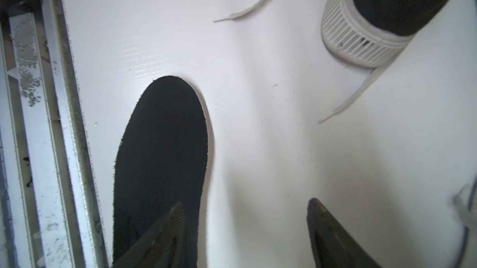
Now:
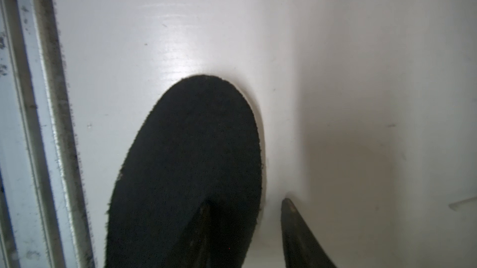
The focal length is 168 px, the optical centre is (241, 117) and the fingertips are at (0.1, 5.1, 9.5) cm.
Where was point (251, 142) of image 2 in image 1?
[200, 119]
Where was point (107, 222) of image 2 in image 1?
[114, 174]
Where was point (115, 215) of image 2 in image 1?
[119, 169]
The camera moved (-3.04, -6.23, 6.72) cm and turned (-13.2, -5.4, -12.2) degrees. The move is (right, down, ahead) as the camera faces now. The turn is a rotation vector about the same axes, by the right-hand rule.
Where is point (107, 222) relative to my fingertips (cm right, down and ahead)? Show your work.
Match in image 1: (114, 174)
Lens distortion: small
Without the rotation = (114, 174) rotated by (13.2, 5.4, 12.2) degrees = (136, 108)
Shift in y = 108 − 222 = -114 px
Pixels from centre = 108 − 117 = -9 px
Depth = (focal length × move down − pixels from centre × move ahead) / shift = (168 × (-6.23) − (-9) × 6.72) / (-114) = (-1046.64 − (-60.48)) / (-114) = -986.16 / (-114) = 8.7 cm
Right of the camera ≈ -7.0 cm
Down from the camera ≈ 5.1 cm
From the fingertips = (right, down, depth) − fingertips = (-7.0, 5.1, 8.7) − (0.1, 5.1, 9.5) = (-7.1, 0.0, -0.8) cm
Between the fingers? no
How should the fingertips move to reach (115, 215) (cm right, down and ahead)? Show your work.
Match in image 1: (119, 169)
Lens distortion: small
Without the rotation = (119, 169) rotated by (13.2, 5.4, 12.2) degrees = (141, 104)
Shift in y = 104 − 215 = -111 px
Pixels from centre = 104 − 117 = -13 px
Depth = (focal length × move down − pixels from centre × move ahead) / shift = (168 × (-6.23) − (-13) × 6.72) / (-111) = (-1046.64 − (-87.36)) / (-111) = -959.28 / (-111) = 8.6 cm
Right of the camera ≈ -6.4 cm
Down from the camera ≈ 4.8 cm
From the fingertips = (right, down, depth) − fingertips = (-6.4, 4.8, 8.6) − (0.1, 5.1, 9.5) = (-6.5, -0.3, -0.9) cm
Between the fingers? no
